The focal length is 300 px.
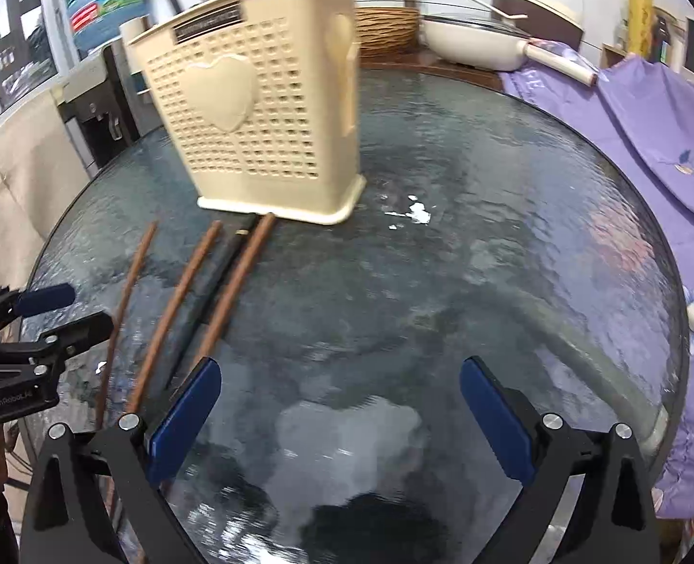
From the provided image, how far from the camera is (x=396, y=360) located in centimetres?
13.8

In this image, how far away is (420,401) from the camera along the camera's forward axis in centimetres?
12.5

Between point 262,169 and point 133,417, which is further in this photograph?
point 262,169

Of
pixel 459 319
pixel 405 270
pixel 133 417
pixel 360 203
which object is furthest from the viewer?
pixel 360 203

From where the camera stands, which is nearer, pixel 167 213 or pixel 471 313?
pixel 471 313

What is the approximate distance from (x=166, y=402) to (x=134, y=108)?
923mm

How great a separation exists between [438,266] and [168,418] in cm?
15.6

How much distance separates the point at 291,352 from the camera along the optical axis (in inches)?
5.68

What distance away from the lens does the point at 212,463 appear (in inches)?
4.30

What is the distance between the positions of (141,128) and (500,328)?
979mm

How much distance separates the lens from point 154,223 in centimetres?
22.4

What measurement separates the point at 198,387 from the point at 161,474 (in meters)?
0.04

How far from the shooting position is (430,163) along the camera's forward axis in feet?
0.81

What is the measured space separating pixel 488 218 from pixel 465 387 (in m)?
0.14

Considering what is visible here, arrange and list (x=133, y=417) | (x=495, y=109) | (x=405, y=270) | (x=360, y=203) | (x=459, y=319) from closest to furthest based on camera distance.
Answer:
(x=133, y=417), (x=459, y=319), (x=405, y=270), (x=360, y=203), (x=495, y=109)

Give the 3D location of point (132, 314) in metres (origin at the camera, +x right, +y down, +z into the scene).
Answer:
(-0.146, 0.024, 0.164)

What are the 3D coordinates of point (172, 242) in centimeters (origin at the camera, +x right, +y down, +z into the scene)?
(-13.9, -3.1, 20.5)

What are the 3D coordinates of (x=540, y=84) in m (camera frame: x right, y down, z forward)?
(0.441, -0.436, 0.448)

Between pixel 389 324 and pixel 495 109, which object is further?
pixel 495 109

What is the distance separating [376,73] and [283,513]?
0.65m

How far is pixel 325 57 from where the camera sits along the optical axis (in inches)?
4.41

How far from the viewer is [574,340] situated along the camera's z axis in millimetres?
132

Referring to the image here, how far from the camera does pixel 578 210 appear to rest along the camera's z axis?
199 millimetres
